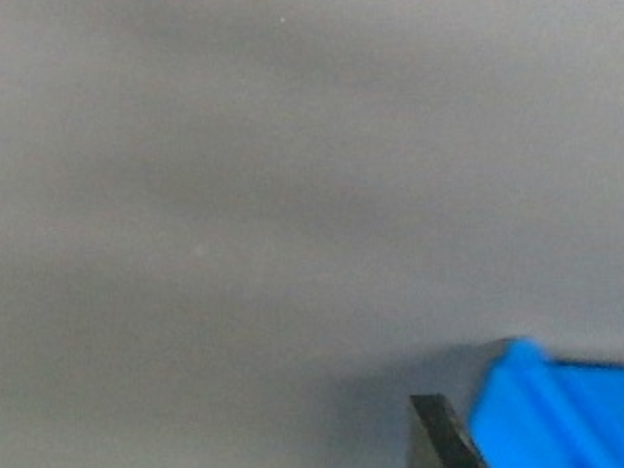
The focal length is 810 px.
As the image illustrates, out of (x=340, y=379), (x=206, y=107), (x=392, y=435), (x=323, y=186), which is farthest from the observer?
(x=392, y=435)

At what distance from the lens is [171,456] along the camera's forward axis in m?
0.61

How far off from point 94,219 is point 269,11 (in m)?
0.17

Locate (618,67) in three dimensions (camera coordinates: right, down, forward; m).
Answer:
(0.193, -0.106, 0.524)

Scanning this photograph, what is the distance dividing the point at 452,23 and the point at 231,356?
269mm

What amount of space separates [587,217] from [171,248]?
0.29 metres

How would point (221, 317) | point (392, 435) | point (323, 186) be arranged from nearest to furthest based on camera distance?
1. point (323, 186)
2. point (221, 317)
3. point (392, 435)

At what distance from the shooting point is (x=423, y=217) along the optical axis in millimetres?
549

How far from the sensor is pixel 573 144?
0.55 metres

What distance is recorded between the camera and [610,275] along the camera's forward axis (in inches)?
24.01

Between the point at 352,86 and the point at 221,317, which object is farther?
the point at 221,317

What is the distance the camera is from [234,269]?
21.15 inches

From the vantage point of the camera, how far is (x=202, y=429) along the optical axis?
601 millimetres

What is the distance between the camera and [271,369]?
1.925 feet

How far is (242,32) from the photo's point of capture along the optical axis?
0.46 metres

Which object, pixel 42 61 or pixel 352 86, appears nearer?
pixel 42 61

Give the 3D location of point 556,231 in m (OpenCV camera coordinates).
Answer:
(0.167, -0.003, 0.580)

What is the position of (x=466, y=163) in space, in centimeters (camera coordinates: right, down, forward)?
(10.0, -4.7, 53.6)

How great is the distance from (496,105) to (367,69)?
0.09 m

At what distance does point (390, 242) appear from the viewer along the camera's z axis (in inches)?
21.79

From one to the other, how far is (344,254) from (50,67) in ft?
0.75

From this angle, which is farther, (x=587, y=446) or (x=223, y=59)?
(x=587, y=446)

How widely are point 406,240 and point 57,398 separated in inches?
10.41
